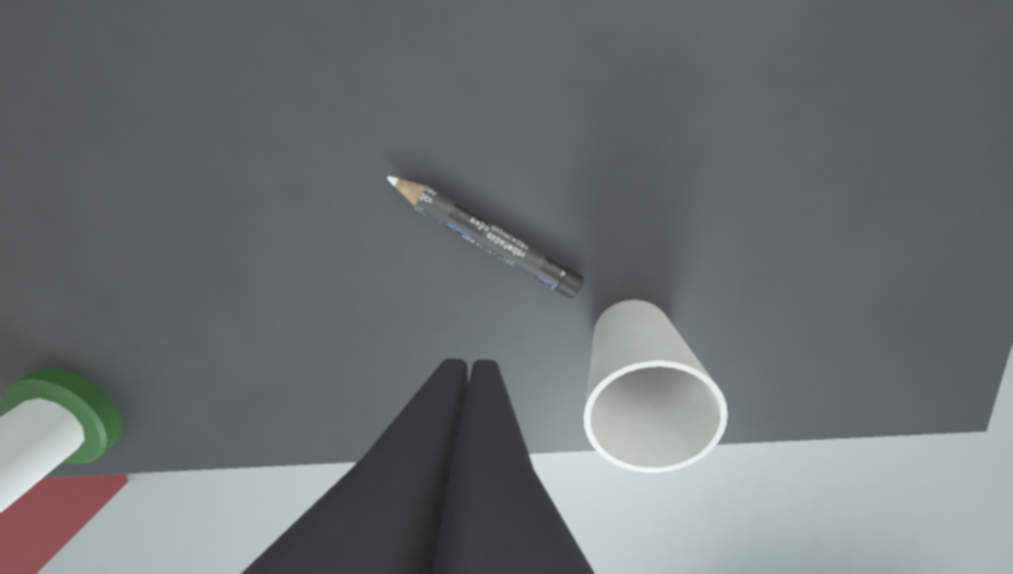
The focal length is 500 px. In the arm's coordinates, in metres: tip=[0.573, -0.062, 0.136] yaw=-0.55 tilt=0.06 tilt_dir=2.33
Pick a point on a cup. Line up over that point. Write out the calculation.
Cup: at (650, 398)
Going straight down, the gripper lands at: (527, 174)
Error right in the image ≈ 0.089 m
Error up in the image ≈ -0.136 m
Image right, in the arm's axes = (cos(yaw), sin(yaw)) = (cos(-0.55), sin(-0.55)) = (0.853, -0.523)
Image up, in the arm's axes = (-sin(yaw), cos(yaw)) = (0.523, 0.853)
Move = error right · image right + error up · image up = 0.089 · (0.853, -0.523) + (-0.136) · (0.523, 0.853) = (0.005, -0.163) m
Target = tip + move = (0.573, -0.062) + (0.005, -0.163) = (0.578, -0.225) m
Length of the move = √(0.005² + (-0.163)²) = 0.163 m
Lined up before moving (within 0.02 m)? 0.163 ≥ 0.02, so no
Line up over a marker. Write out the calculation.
Marker: at (490, 237)
Going straight down, the gripper lands at: (527, 174)
Error right in the image ≈ -0.022 m
Error up in the image ≈ -0.037 m
Image right, in the arm's axes = (cos(yaw), sin(yaw)) = (cos(-0.55), sin(-0.55)) = (0.853, -0.523)
Image up, in the arm's axes = (-sin(yaw), cos(yaw)) = (0.523, 0.853)
Move = error right · image right + error up · image up = -0.022 · (0.853, -0.523) + (-0.037) · (0.523, 0.853) = (-0.038, -0.020) m
Target = tip + move = (0.573, -0.062) + (-0.038, -0.020) = (0.535, -0.082) m
Length of the move = √((-0.038)² + (-0.020)²) = 0.043 m
Lined up before moving (within 0.02 m)? 0.043 ≥ 0.02, so no
